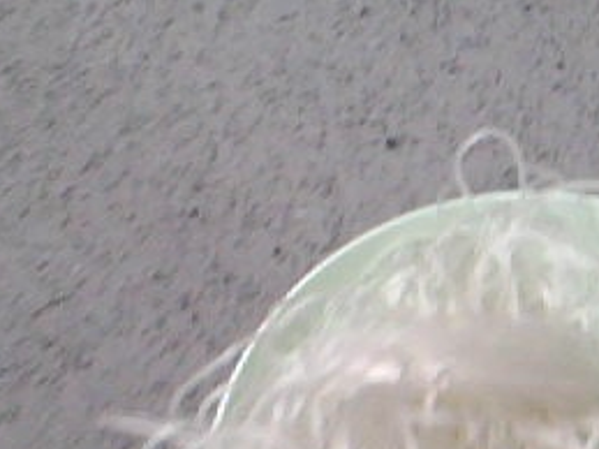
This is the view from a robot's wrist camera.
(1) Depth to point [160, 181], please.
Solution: Approx. 0.384 m.
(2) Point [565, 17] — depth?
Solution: Approx. 0.396 m.
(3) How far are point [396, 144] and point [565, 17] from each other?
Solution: Approx. 0.078 m.
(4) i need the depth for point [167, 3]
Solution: Approx. 0.420 m.
